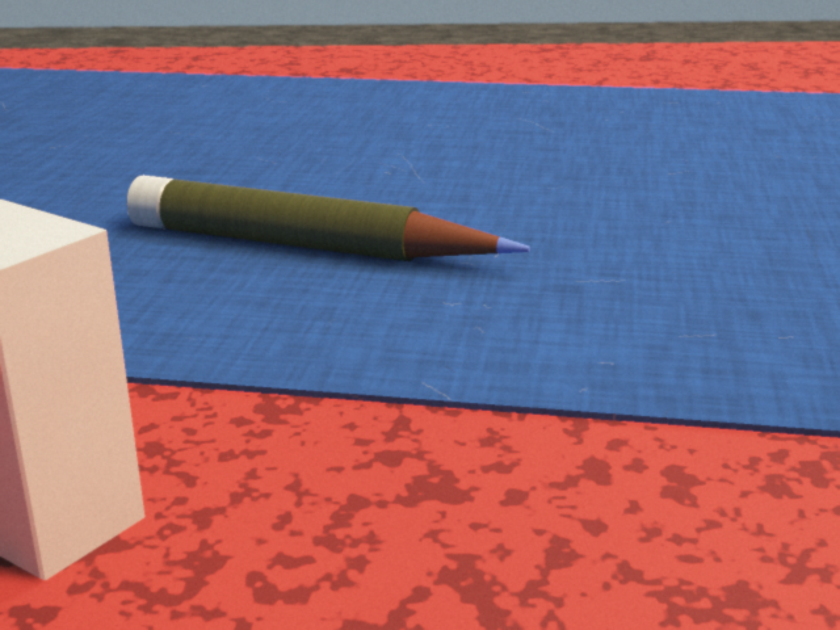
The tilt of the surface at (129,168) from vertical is 90°.
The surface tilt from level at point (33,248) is 1°.
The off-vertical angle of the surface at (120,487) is 0°.
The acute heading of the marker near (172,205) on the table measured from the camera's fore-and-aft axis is 69°.
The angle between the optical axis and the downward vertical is 65°.
